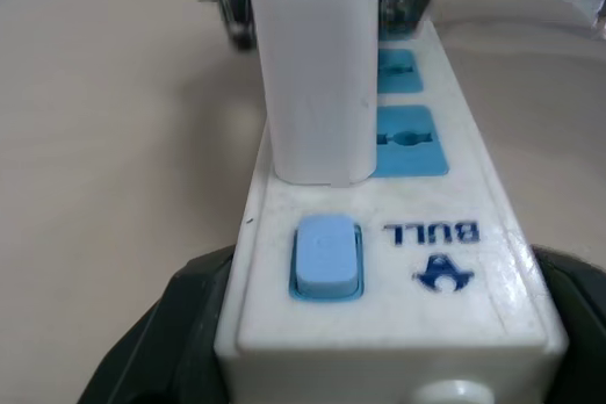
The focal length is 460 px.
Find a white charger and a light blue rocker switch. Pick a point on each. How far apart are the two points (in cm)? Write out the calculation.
White charger: pixel (315, 63), depth ≈ 7.9 cm
Light blue rocker switch: pixel (326, 257), depth ≈ 7.8 cm
Difference across the image ≈ 3.4 cm
Depth difference = 7.9 - 7.8 = 0.1 cm
Straight-line distance = √(difference across the image² + depth difference²) = √(3.4² + 0.1²) = 3.4 cm
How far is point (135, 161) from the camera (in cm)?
16.7
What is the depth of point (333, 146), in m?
0.09
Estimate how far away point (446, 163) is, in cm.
10.1
